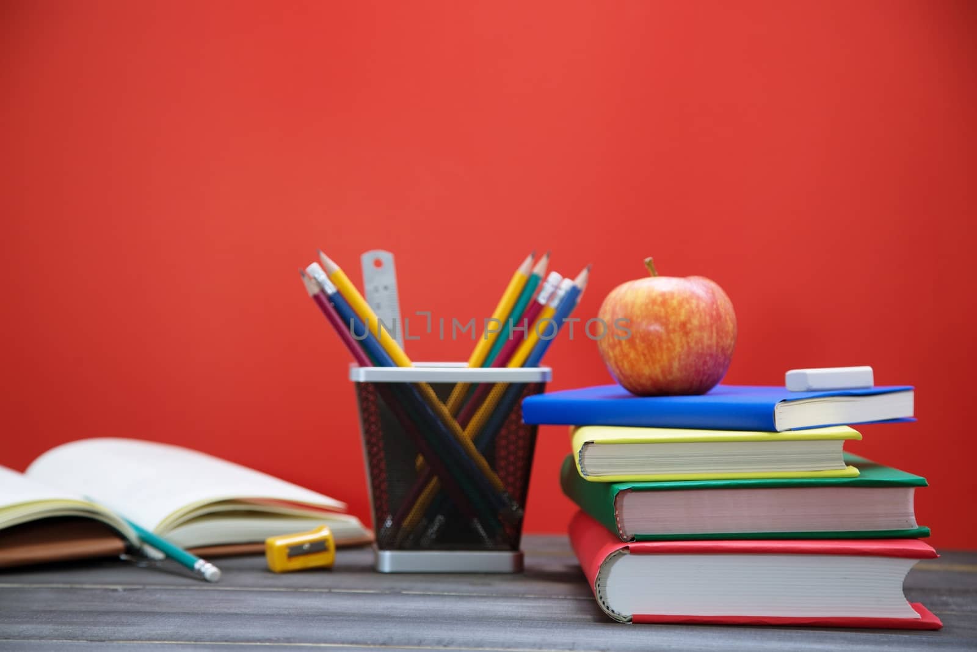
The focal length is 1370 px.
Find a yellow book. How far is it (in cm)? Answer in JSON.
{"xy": [708, 453], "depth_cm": 68.0}
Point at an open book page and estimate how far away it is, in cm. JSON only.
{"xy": [159, 479], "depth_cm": 89.2}
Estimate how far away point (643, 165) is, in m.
1.01
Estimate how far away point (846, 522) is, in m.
0.67
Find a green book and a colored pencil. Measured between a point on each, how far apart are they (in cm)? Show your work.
Green book: at (753, 506), depth ≈ 67.5 cm
Colored pencil: at (506, 400), depth ≈ 78.3 cm
Offset in the image plane ≈ 12.9 cm
Depth offset = 78.3 - 67.5 = 10.8 cm
Distance = √(offset in the image plane² + depth offset²) = √(12.9² + 10.8²) = 16.8 cm
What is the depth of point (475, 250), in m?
1.03
